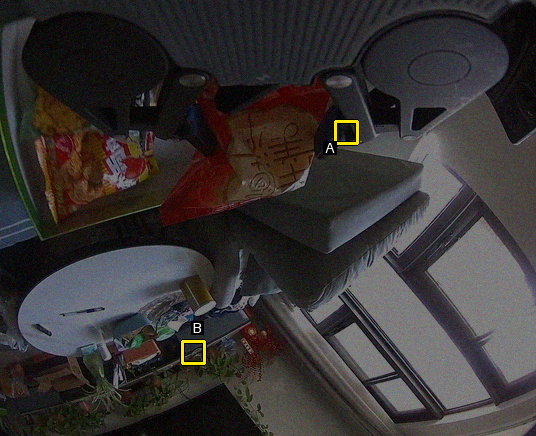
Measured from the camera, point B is 1811 mm away.
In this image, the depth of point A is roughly 99 mm.
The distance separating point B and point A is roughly 2194 mm.
